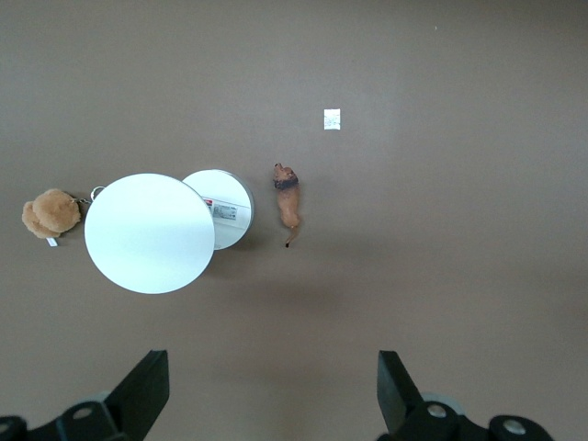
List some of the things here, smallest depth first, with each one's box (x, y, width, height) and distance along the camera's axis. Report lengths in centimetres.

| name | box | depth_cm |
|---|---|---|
| white round disc | [85, 174, 129, 120] | 33.3 |
| brown animal figurine | [274, 163, 26, 84] | 47.3 |
| brown plush keychain | [22, 189, 59, 50] | 52.1 |
| small white sticker | [324, 109, 17, 21] | 52.8 |

